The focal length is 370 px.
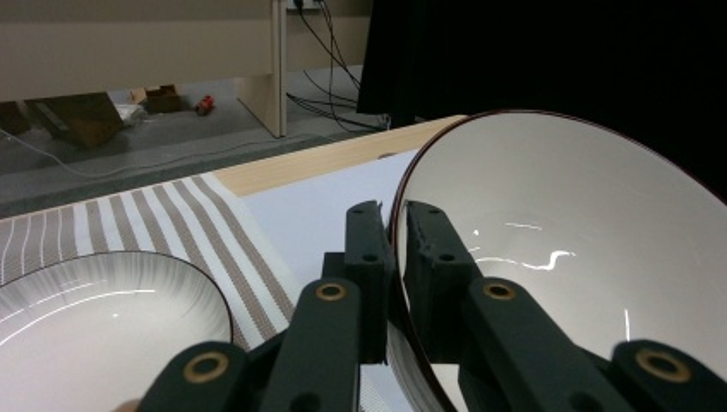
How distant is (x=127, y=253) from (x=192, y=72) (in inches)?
56.24

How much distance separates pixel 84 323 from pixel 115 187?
4.616 feet

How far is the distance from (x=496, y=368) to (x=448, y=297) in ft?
0.06

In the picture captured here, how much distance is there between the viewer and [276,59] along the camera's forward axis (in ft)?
5.42

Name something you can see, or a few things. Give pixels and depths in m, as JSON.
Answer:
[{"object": "similar plate", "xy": [95, 335], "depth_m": 0.269}]

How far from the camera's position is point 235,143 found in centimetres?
181.0

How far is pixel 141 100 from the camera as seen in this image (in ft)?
6.35

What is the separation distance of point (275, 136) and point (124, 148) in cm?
67.8

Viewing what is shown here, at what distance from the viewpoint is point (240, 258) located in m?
0.34

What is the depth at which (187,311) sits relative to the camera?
0.28 metres

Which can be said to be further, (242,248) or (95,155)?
(95,155)

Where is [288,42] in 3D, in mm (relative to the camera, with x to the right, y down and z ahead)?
(-324, -726, 1635)

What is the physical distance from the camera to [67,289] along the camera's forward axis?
0.905ft

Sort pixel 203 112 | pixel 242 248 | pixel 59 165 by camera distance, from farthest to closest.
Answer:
pixel 203 112 → pixel 59 165 → pixel 242 248

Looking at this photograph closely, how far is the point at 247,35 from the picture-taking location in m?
1.53

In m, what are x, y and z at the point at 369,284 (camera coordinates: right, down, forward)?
(0.001, 0.016, 0.077)

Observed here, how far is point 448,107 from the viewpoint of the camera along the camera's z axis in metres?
1.59

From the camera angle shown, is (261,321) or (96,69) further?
(96,69)
